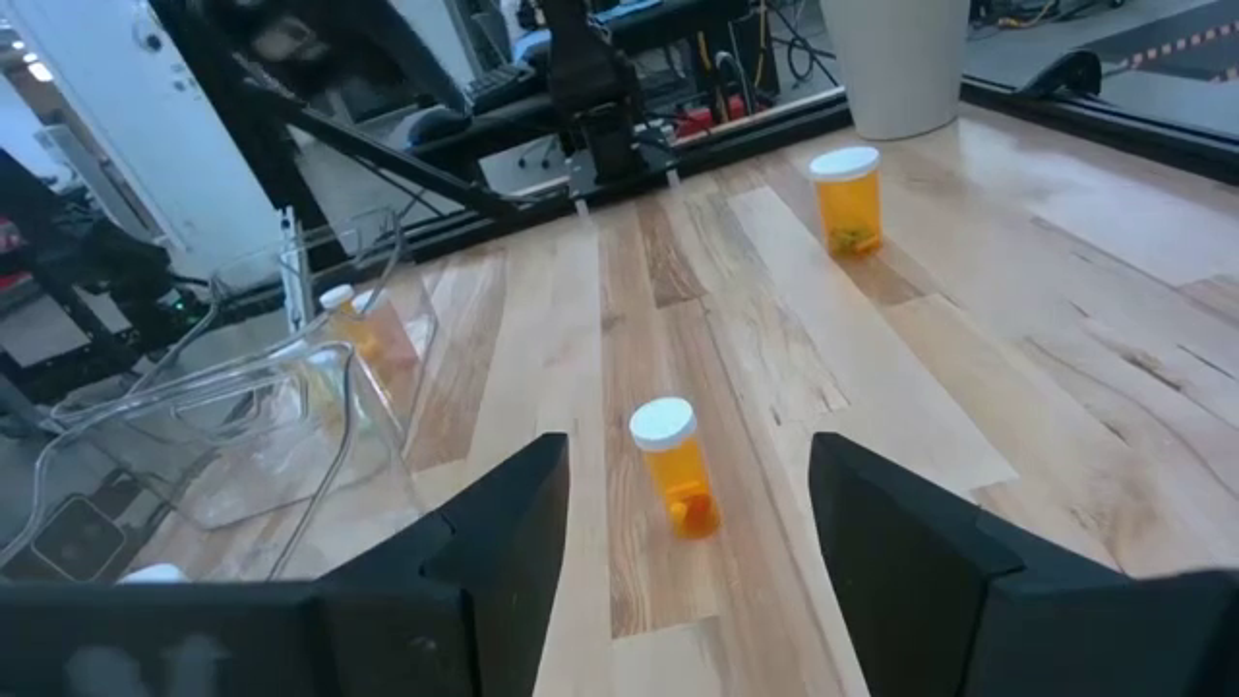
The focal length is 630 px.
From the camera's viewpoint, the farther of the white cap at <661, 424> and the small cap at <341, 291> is the small cap.
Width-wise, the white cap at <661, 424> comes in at 1 inch.
